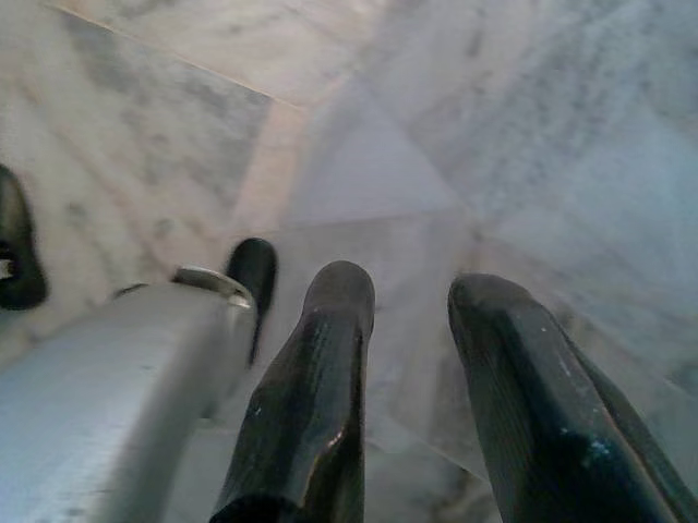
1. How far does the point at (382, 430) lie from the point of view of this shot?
73.1 centimetres
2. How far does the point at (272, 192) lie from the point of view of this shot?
64.0 centimetres
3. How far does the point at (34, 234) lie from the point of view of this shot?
61.7 centimetres
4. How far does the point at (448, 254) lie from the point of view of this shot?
68.5 centimetres
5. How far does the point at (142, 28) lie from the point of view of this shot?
58.7 centimetres
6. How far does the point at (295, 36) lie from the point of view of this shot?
60.9 centimetres
